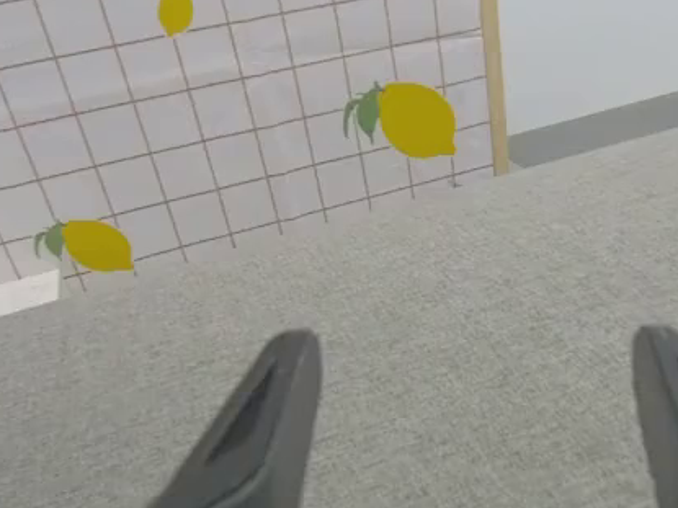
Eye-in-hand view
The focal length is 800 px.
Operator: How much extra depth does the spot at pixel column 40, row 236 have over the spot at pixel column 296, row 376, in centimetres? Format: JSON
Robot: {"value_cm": 69.3}
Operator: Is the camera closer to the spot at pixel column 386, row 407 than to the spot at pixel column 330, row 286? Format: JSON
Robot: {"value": true}
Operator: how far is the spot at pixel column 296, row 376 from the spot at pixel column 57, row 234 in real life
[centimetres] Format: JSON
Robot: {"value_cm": 74.4}
